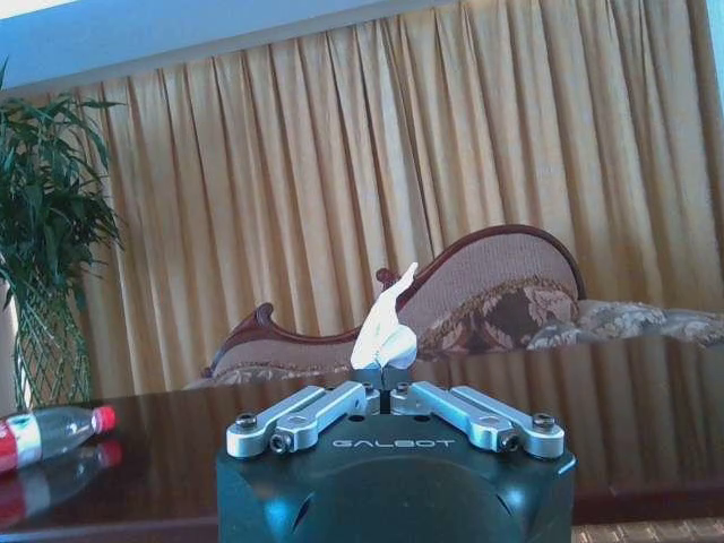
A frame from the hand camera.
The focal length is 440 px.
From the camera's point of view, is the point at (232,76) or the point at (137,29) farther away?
The point at (232,76)

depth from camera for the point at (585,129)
7.7 ft

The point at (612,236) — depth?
7.8 ft

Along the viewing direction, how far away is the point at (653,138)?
7.7 ft

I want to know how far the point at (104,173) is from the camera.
8.6 ft

